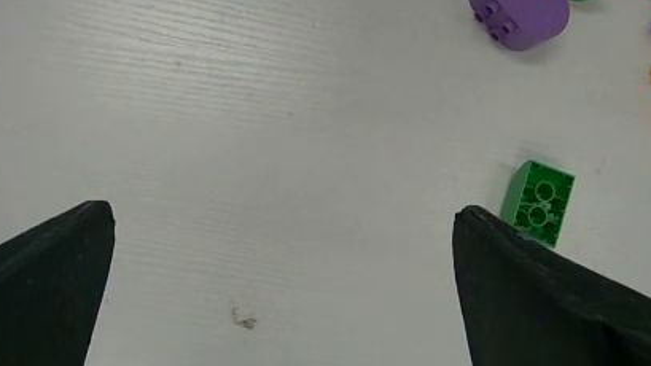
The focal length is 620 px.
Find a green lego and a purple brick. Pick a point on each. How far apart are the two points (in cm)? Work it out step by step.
Green lego: pixel (538, 193), depth ~ 38.8 cm
Purple brick: pixel (518, 2), depth ~ 38.2 cm
Difference across the image ~ 11.9 cm
Depth difference = 38.8 - 38.2 = 0.6 cm
Straight-line distance = sqrt(difference across the image**2 + depth difference**2) = sqrt(11.9**2 + 0.6**2) = 11.9 cm
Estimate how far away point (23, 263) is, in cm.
10.3
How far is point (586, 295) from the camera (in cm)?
8.9
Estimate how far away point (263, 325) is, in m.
0.374
